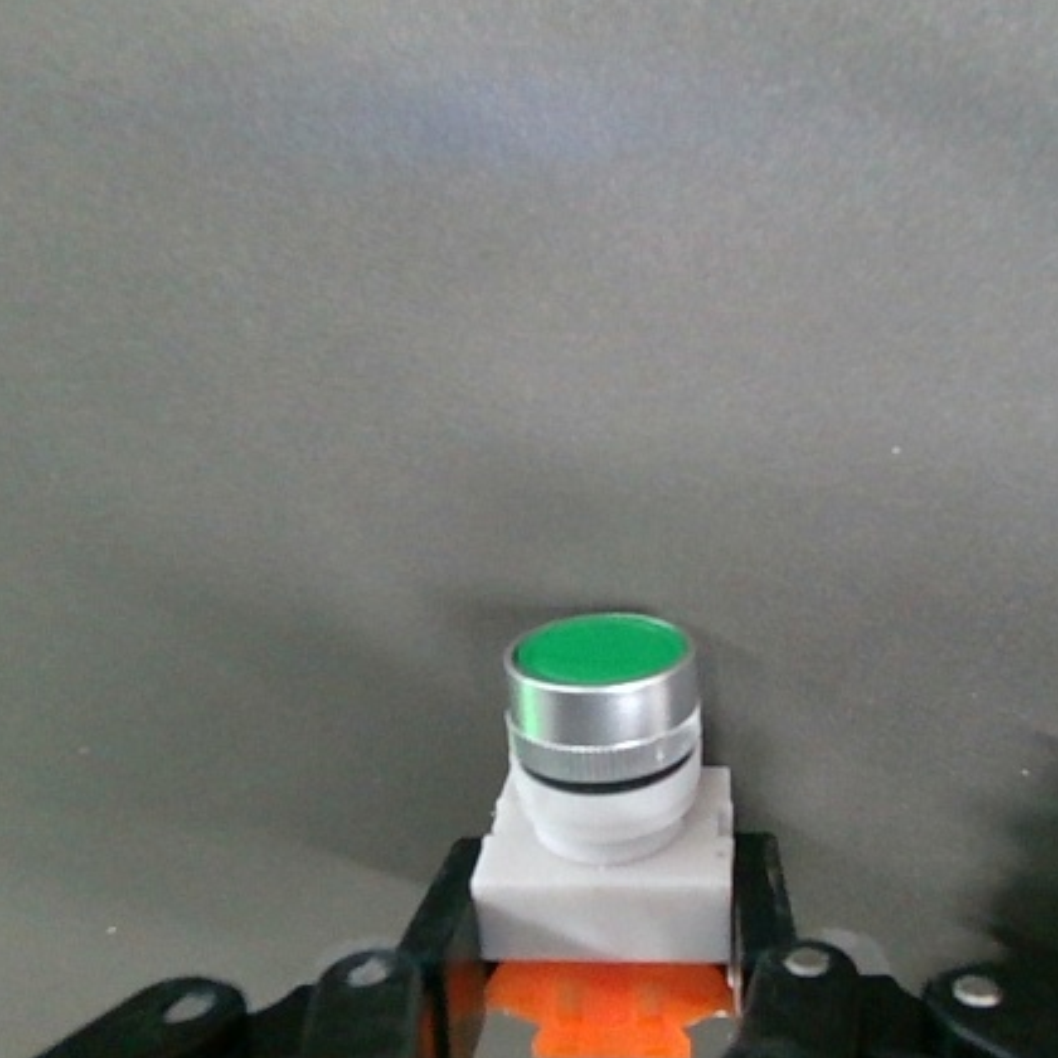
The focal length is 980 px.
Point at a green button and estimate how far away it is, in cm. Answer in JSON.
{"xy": [600, 648], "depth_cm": 13.9}
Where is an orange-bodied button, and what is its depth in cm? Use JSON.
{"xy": [595, 1008], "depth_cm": 14.4}
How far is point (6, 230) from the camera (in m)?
0.142
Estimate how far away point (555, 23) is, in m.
0.124
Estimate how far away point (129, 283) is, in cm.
14.2
